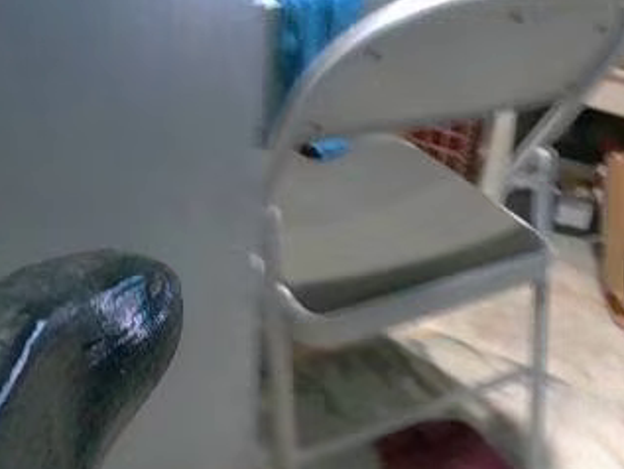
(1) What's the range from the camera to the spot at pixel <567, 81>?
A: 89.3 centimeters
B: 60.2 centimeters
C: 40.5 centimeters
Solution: A: 89.3 centimeters
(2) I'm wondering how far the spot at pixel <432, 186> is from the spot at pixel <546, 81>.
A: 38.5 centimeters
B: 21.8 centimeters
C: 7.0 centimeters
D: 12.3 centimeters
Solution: B: 21.8 centimeters
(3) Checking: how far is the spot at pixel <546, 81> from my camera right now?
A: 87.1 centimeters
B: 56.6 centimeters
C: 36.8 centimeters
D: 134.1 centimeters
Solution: A: 87.1 centimeters
